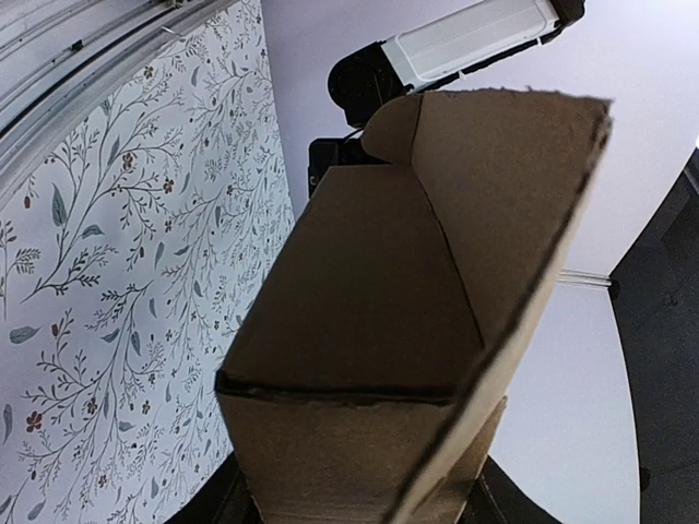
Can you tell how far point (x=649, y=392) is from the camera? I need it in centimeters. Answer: 248.6 cm.
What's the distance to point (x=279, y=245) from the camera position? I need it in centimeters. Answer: 81.8 cm.
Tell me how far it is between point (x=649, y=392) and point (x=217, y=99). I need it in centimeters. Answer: 381.6 cm.
